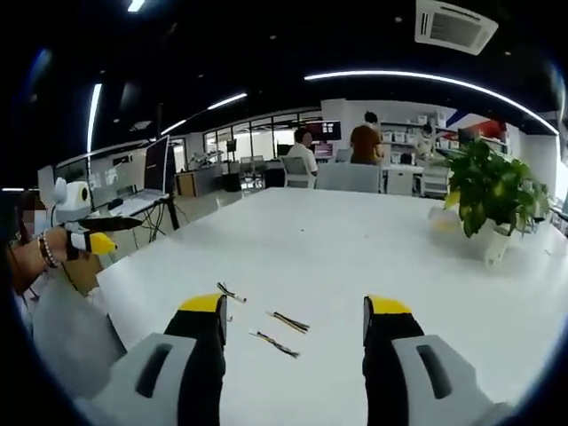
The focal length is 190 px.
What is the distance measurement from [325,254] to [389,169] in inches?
102.94

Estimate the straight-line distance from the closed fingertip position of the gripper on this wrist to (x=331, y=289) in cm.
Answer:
25.0

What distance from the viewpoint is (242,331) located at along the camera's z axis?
0.262 metres

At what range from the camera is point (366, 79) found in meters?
3.488

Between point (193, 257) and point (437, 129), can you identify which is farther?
point (437, 129)

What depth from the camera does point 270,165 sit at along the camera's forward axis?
4878 millimetres

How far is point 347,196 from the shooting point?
98.8cm

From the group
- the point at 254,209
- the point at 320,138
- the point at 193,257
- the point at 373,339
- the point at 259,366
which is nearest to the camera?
the point at 373,339

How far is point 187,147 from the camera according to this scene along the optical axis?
523.0 centimetres

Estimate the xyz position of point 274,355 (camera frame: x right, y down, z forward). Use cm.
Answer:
(-2.4, 20.0, 21.9)

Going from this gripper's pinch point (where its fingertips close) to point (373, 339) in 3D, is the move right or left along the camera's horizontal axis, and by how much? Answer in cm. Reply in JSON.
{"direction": "right", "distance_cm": 2.6}

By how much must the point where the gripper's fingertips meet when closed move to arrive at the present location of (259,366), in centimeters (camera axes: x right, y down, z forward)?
(-5.5, 15.4, 7.3)

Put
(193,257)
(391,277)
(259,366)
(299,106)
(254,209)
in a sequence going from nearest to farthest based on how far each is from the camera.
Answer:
(259,366) < (391,277) < (193,257) < (254,209) < (299,106)

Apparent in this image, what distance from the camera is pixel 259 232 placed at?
2.054ft

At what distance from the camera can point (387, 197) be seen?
94.7 cm

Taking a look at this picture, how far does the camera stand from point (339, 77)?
3558mm

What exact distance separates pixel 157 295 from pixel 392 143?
5.339m

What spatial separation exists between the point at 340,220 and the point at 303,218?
140 millimetres

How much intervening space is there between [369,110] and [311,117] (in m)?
1.820

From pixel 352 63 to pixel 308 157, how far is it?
256.9 cm

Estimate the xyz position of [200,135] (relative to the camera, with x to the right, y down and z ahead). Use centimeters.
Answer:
(-313.9, -283.7, 552.3)

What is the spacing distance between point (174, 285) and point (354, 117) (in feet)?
18.761

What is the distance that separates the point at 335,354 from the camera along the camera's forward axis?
0.212 m

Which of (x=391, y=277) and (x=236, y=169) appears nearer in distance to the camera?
(x=391, y=277)

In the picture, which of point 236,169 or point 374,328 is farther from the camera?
point 236,169

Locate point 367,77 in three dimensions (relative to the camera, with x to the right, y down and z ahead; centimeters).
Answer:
(187.6, -341.2, 336.8)

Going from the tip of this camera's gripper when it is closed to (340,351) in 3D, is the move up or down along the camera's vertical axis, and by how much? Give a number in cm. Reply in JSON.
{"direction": "down", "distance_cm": 14.0}
